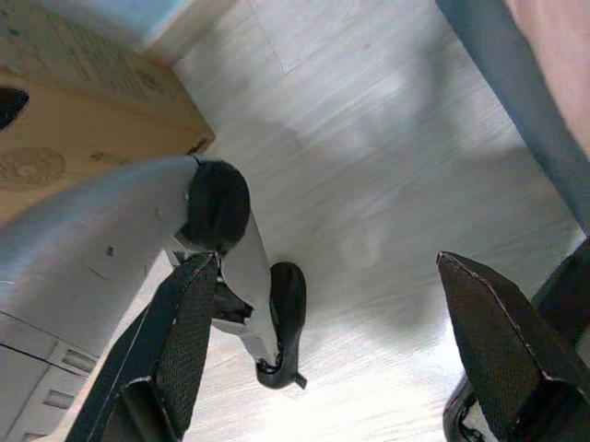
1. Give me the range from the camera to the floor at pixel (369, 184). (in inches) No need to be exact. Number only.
22
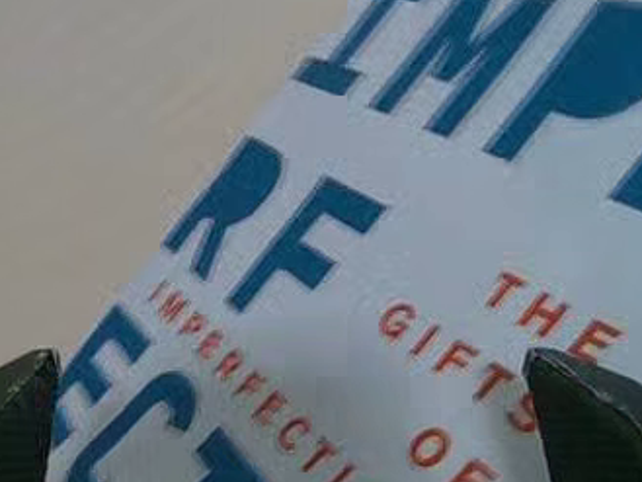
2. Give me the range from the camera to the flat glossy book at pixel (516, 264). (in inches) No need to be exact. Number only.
6
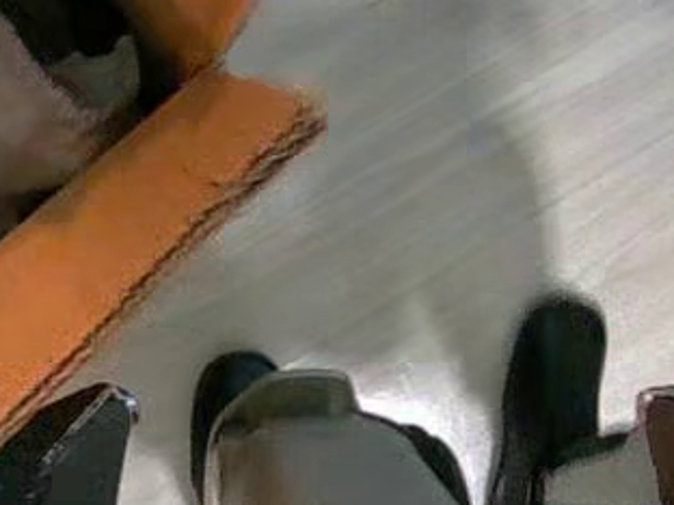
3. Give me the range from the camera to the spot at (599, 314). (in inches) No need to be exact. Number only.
26
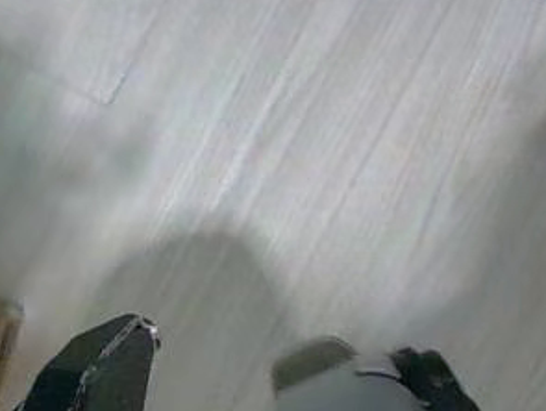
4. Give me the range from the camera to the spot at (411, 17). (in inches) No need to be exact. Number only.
24
